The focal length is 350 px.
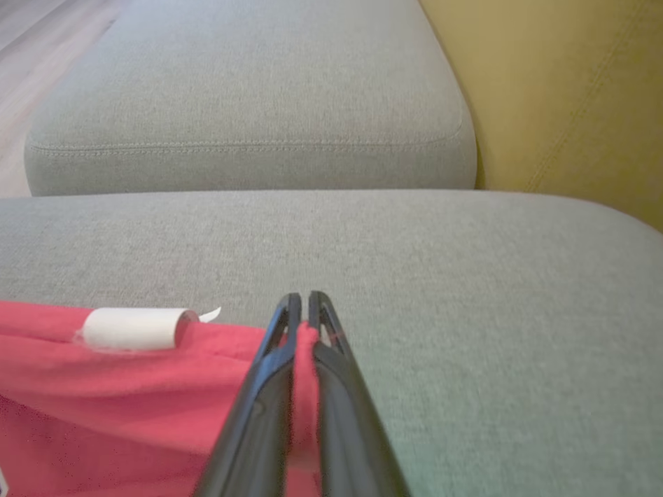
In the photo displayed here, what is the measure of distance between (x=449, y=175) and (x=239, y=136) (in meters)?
0.236

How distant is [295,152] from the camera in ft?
1.217

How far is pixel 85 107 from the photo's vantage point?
14.98 inches

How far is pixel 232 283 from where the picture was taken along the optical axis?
202mm

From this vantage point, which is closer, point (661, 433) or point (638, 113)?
point (661, 433)

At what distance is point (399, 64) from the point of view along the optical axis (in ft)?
1.470

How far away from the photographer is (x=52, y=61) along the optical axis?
126.1 centimetres

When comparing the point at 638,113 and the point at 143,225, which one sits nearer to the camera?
the point at 143,225

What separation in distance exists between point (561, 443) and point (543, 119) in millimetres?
306

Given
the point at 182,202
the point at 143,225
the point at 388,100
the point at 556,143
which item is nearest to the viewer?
the point at 143,225

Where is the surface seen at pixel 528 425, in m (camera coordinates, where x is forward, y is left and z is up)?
(0.161, -0.092, -0.082)

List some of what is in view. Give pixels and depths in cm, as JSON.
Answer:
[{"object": "white label", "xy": [136, 328], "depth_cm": 11.9}, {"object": "yellow backrest", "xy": [608, 100], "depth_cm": 30.9}]

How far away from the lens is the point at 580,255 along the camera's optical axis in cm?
24.4

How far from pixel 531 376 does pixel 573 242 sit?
0.123m

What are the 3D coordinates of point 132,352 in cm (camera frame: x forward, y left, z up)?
(11.8, 7.3, -3.8)

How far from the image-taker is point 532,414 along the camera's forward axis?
0.164 metres

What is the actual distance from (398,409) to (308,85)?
1.173 ft

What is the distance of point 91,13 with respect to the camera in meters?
1.580
